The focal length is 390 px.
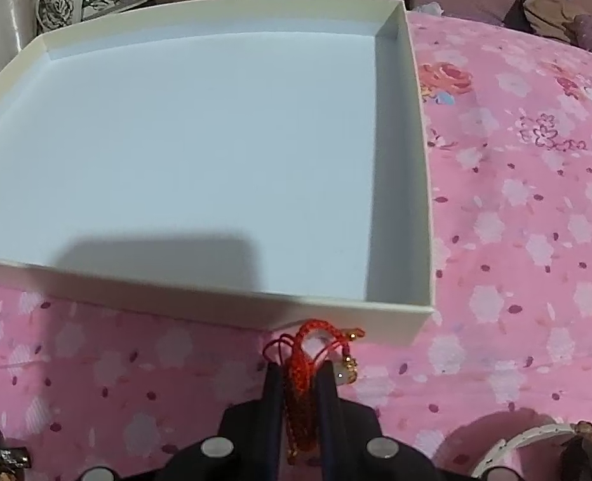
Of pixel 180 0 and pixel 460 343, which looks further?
pixel 180 0

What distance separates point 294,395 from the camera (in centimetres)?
10.9

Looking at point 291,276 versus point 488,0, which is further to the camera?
point 488,0

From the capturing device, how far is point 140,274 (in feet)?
0.54

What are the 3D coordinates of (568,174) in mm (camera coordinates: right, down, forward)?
(148, -39, 175)

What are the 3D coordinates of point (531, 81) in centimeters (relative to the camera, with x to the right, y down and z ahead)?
(16.3, -11.4, 22.0)

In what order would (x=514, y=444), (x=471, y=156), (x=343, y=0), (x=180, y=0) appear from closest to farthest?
(x=514, y=444) < (x=471, y=156) < (x=343, y=0) < (x=180, y=0)

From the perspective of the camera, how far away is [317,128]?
8.21 inches

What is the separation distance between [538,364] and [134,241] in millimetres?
185

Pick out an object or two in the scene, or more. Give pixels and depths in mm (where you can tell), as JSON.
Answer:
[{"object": "red cord bracelet", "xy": [306, 356]}, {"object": "empty white shallow box", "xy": [195, 159], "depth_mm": 201}]

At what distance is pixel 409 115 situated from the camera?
183 mm

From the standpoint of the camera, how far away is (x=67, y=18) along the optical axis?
23.76 inches

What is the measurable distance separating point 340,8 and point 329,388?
263 millimetres

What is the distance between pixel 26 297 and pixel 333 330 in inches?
5.99

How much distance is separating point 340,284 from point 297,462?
71 mm

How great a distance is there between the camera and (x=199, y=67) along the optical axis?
0.842 feet

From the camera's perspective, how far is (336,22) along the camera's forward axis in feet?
0.86

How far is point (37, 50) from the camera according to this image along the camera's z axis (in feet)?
0.93
